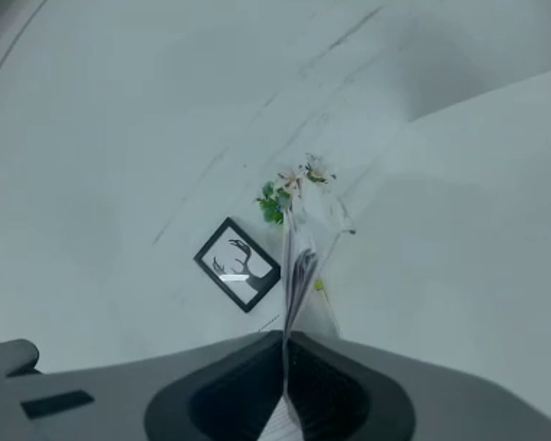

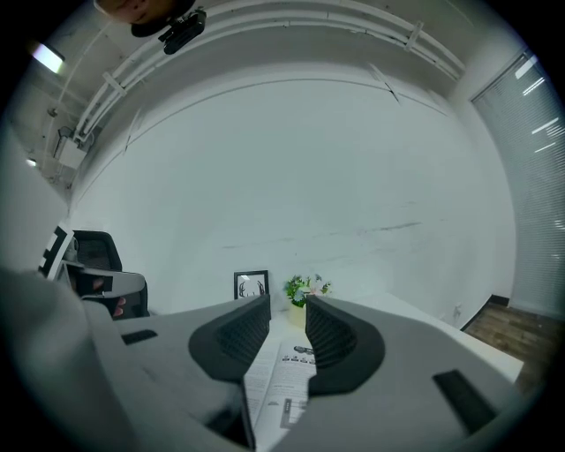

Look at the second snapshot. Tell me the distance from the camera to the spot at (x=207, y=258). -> 0.574 m
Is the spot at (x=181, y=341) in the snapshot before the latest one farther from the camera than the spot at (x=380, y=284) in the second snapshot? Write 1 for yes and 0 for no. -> 1
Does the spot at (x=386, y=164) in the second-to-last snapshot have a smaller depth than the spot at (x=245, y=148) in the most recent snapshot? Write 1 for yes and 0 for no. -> 1
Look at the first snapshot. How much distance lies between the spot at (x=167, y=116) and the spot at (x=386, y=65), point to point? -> 0.635 m
